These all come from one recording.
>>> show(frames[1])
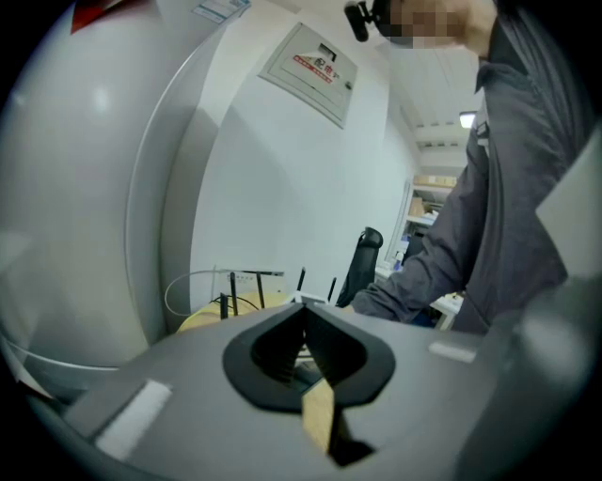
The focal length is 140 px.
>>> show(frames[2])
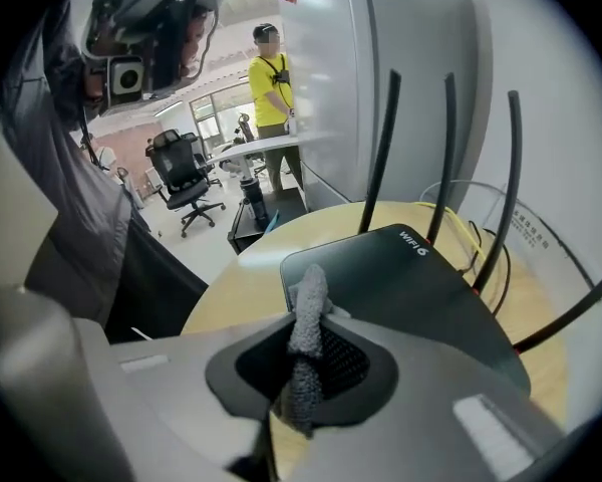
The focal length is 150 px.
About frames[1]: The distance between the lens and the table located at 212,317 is 36.2 centimeters.
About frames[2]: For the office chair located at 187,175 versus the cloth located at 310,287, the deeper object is the office chair.
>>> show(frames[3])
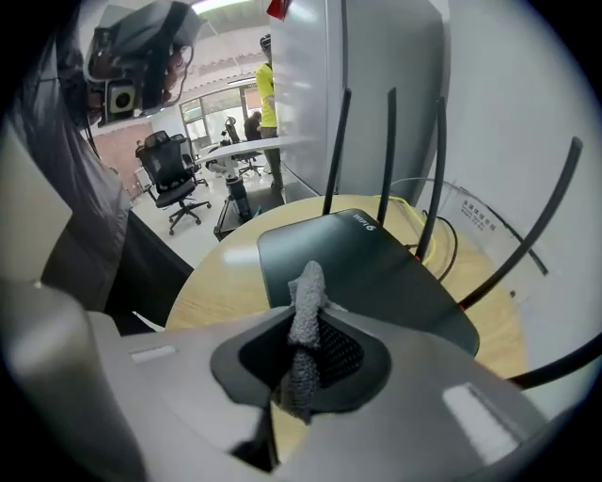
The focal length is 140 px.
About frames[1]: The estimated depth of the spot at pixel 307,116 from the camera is 50.1 centimeters.
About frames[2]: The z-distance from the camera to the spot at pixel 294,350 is 8.1 centimeters.
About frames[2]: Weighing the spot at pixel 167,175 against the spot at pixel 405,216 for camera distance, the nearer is the spot at pixel 405,216.
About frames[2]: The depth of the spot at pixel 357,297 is 12.0 centimeters.
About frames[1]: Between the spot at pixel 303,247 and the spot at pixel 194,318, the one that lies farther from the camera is the spot at pixel 303,247.
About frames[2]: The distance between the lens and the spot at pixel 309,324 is 9.1 centimeters.
